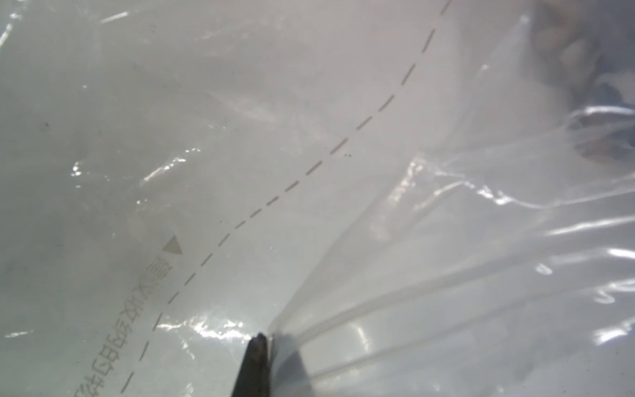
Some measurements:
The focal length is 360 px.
the spot at (249, 358) depth from viewpoint	8.6cm
camera-to-spot at (200, 150) distance	16.5cm
the spot at (2, 70) range from camera	12.6cm
depth at the spot at (290, 335)	20.2cm
the spot at (36, 16) observed depth	13.0cm
farther one between the spot at (224, 372) and the spot at (529, 391)	The spot at (529, 391)
